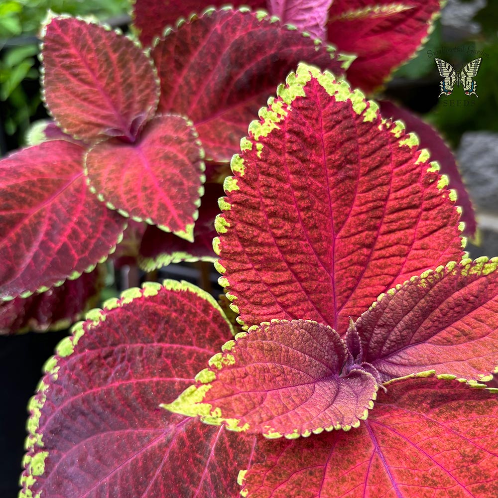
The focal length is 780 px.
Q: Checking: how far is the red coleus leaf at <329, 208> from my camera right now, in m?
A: 0.243 metres
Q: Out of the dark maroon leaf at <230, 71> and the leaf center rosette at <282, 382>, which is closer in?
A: the leaf center rosette
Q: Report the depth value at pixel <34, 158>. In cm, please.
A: 29.7 centimetres
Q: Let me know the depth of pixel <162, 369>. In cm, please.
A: 25.9 centimetres
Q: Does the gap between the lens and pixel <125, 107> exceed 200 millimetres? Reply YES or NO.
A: YES
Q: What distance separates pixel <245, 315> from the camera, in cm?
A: 23.8 centimetres
